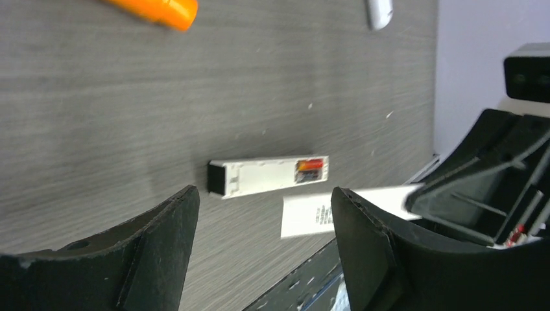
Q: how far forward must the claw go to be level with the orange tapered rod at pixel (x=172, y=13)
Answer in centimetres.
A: ~10.4 centimetres
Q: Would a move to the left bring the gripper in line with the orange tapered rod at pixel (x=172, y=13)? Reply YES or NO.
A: YES
